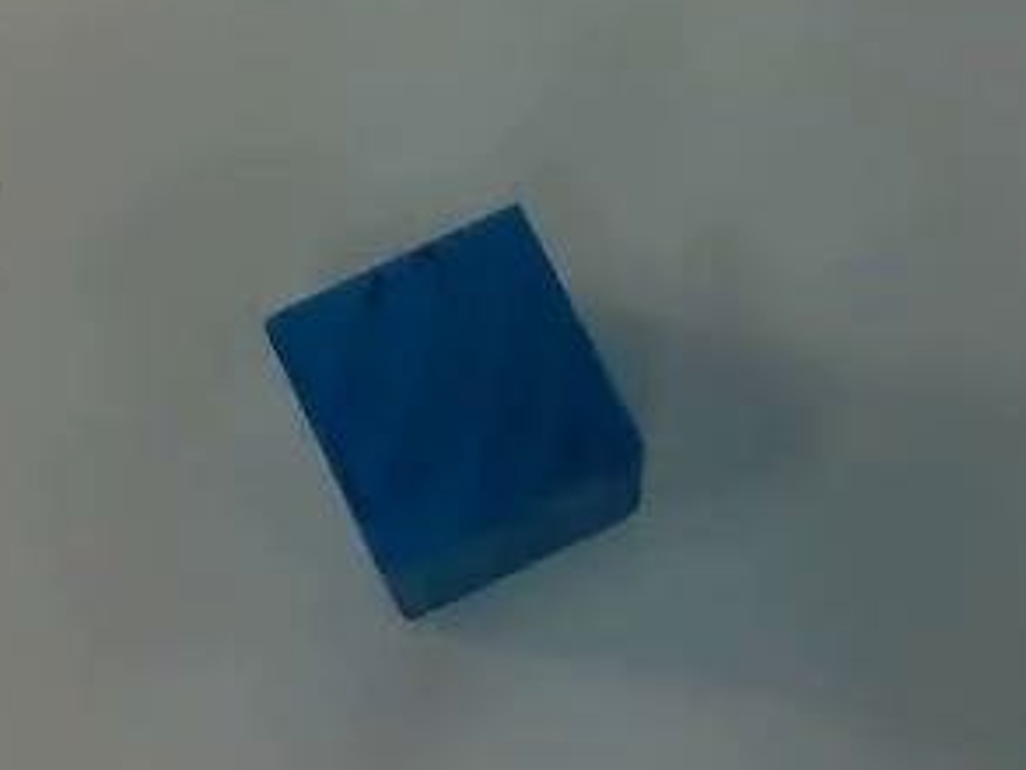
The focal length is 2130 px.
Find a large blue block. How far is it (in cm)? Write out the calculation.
Location: (467, 414)
Opposite edges: (394, 261), (534, 558)
Apparent size = √((534 - 394)² + (558 - 261)²) = 328 px
True size ≈ 5.8 cm
Distance = focal length × true size / apparent size = 2130 × 5.8 / 328 = 37.7 cm
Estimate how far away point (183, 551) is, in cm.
39.1
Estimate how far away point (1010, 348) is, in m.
0.402
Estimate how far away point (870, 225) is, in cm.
40.9
